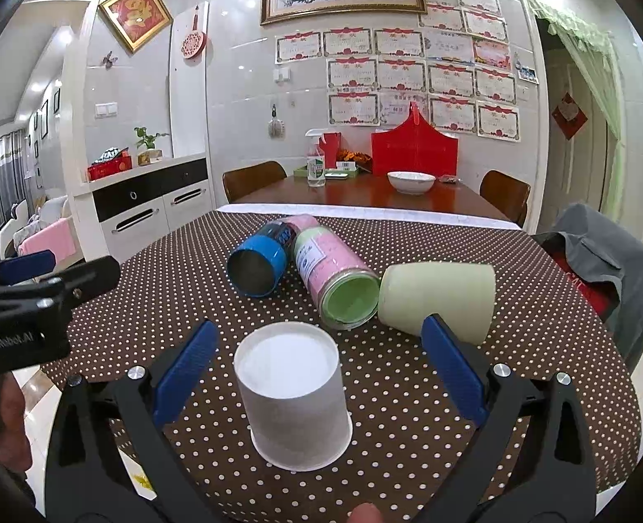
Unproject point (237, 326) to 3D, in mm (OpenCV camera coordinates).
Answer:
(-92, 73, 267)

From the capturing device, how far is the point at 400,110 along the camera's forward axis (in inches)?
44.69

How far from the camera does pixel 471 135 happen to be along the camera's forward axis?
108.6 centimetres

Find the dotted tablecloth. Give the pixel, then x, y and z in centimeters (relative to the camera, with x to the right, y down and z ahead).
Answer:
(401, 384), at (6.8, 10.6, 19.3)

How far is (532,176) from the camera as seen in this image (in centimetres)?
106.3

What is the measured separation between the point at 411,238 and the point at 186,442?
0.455m

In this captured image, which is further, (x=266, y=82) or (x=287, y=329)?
(x=266, y=82)

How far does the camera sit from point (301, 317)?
282mm

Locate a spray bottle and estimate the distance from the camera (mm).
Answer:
(316, 164), 888 mm

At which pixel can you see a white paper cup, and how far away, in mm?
[295,394], 101 mm

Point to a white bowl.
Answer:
(411,182)

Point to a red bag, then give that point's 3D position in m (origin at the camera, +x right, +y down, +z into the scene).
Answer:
[413, 152], at (0.428, -0.499, 1.051)

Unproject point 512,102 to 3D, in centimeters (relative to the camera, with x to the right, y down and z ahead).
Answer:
(107.4, -85.7, 90.8)

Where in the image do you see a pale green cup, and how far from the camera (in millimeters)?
[440,297], 203 millimeters

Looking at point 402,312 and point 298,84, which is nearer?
point 402,312

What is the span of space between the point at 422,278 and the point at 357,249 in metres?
0.217

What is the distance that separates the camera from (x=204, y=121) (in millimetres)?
1403

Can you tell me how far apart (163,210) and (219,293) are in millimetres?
1220

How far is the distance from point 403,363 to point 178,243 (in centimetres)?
47.3

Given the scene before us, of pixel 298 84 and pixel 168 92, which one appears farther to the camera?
pixel 168 92

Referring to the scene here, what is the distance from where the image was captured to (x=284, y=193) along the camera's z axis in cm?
82.7

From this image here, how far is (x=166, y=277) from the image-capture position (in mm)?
358

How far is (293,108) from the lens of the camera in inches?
49.96
